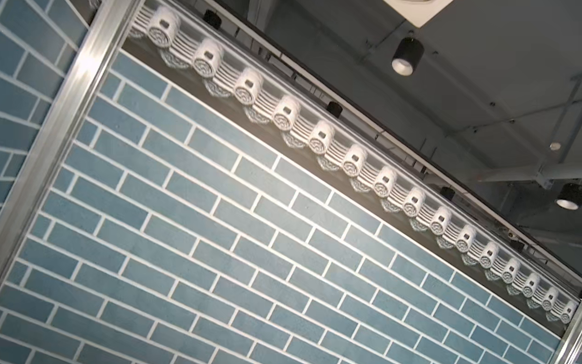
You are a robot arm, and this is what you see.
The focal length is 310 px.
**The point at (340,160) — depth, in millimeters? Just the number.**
607

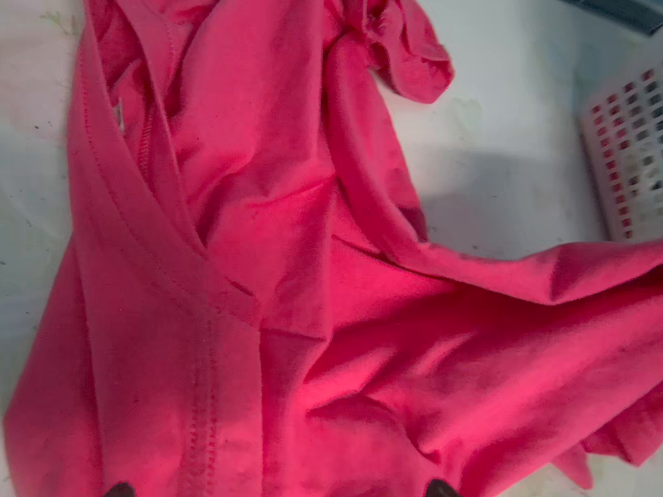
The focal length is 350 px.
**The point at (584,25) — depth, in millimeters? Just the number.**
479

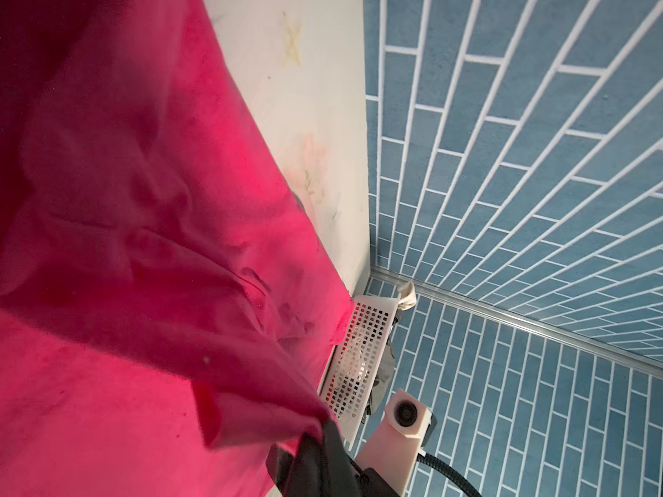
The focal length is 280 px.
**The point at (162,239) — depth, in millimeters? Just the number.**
105

